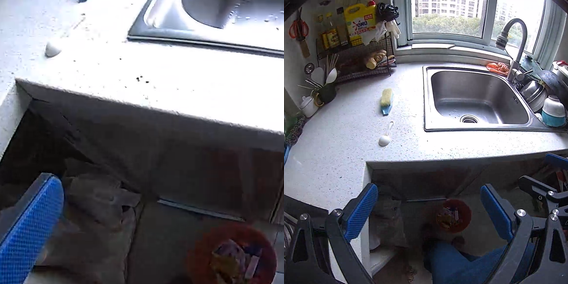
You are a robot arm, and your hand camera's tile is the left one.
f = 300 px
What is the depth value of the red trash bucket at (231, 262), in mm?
819 mm or so.
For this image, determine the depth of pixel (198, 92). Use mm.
About 281 mm from the camera.
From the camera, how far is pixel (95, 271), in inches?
About 34.2 in from the camera.
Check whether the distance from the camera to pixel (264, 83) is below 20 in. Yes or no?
yes
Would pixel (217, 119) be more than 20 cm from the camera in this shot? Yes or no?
yes
